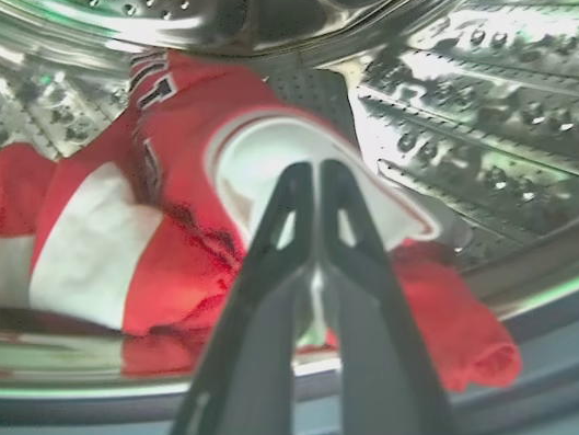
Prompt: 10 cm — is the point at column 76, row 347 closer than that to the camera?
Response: no

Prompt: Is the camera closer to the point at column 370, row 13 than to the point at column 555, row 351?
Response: no

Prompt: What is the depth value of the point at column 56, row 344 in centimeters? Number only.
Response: 19.0

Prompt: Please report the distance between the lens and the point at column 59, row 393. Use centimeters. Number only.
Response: 17.6

